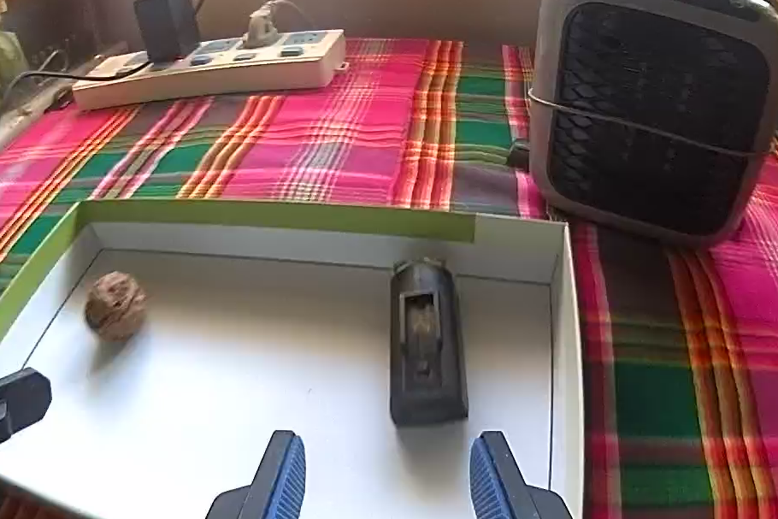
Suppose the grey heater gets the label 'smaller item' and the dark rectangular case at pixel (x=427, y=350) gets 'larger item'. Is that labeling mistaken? yes
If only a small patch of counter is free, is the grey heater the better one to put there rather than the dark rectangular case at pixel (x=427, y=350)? no
